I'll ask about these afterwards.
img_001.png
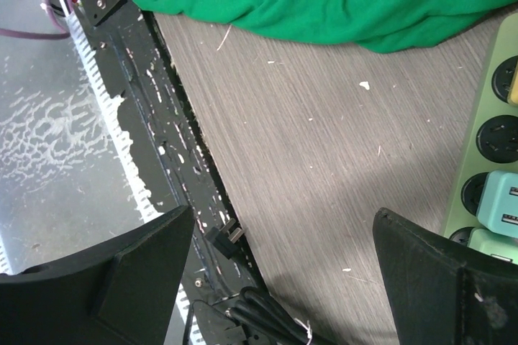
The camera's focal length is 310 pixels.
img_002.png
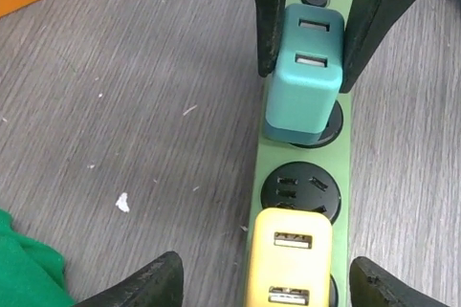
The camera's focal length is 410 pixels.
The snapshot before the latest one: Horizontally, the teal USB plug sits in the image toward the right.
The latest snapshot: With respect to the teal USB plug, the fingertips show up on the left side of the frame.
